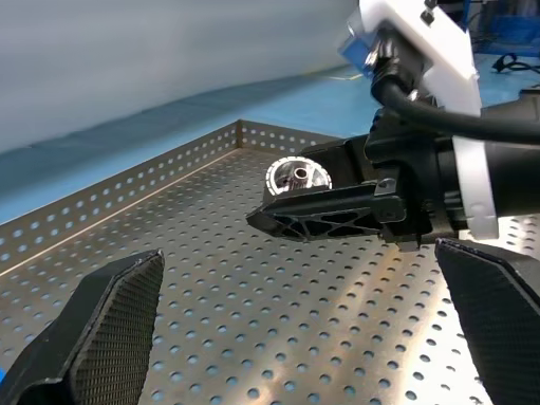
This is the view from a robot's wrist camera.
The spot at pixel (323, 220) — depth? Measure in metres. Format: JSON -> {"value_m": 0.196}
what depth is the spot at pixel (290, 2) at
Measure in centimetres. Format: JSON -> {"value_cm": 93.8}
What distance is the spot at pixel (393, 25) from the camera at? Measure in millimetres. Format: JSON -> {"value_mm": 149}
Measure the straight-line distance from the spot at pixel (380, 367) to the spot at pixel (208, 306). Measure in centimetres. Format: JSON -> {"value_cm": 12.1}
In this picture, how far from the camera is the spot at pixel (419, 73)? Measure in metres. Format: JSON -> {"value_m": 0.149}
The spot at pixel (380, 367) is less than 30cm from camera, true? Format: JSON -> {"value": true}
